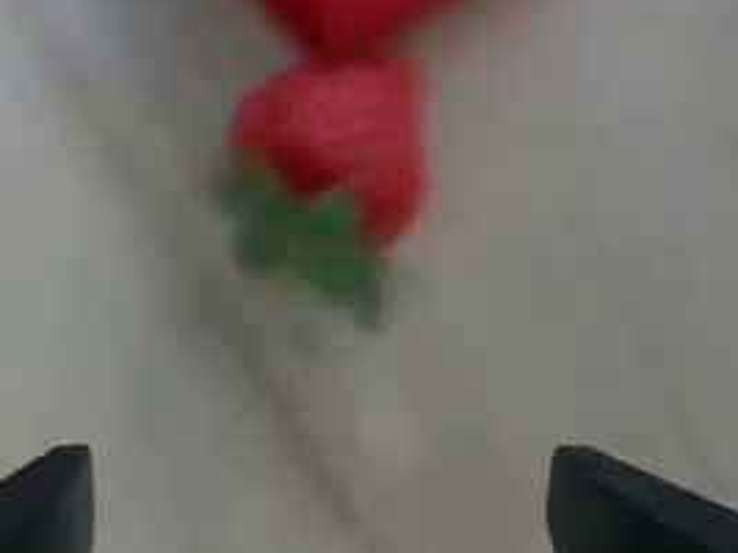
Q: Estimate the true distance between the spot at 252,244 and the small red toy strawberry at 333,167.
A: About 2.7 cm.
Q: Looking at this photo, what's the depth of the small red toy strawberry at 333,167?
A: About 14.1 cm.
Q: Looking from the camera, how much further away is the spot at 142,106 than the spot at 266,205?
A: About 2.4 cm.
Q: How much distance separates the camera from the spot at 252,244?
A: About 16.0 cm.
